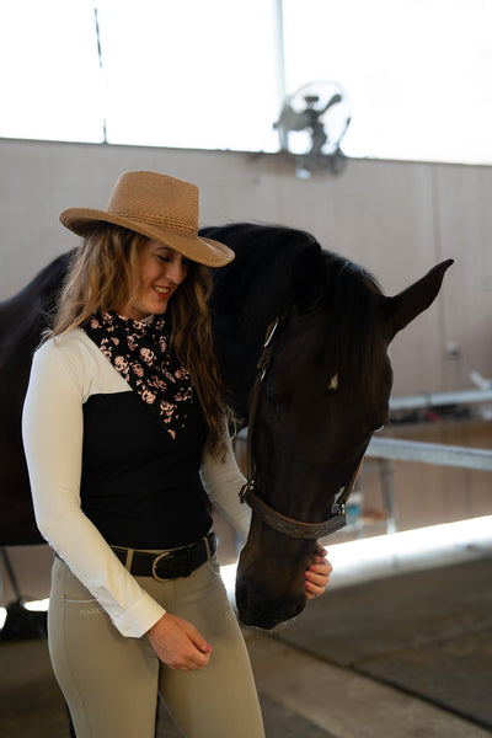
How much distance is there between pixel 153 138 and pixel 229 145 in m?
0.48

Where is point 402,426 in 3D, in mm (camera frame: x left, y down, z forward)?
(-984, 359, 4629)

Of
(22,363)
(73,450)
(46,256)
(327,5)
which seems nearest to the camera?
(73,450)

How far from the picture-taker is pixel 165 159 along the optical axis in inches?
159

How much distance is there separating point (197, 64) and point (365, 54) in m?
1.21

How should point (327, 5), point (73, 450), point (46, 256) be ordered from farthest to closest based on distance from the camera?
1. point (327, 5)
2. point (46, 256)
3. point (73, 450)

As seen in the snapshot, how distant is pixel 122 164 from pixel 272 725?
282 cm

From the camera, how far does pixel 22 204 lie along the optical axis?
3637mm

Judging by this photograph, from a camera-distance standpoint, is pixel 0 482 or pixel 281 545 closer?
pixel 281 545

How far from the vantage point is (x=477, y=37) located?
4953 millimetres

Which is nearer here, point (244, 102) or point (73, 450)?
point (73, 450)

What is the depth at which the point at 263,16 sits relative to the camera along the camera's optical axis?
4293 millimetres

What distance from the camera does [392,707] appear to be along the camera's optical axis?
2385mm

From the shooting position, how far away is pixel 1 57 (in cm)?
356

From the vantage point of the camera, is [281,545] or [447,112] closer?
[281,545]

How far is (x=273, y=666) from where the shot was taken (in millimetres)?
2773

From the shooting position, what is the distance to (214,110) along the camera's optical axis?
4.20m

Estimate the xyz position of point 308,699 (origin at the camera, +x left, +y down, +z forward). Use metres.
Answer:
(-0.21, 1.11, 2.47)

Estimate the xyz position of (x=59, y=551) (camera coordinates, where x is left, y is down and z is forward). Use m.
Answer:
(0.24, 0.24, 0.97)

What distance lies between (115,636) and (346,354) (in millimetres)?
512

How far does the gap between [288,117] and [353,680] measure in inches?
121

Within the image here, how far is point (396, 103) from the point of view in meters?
4.80

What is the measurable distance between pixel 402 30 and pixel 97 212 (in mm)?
4332
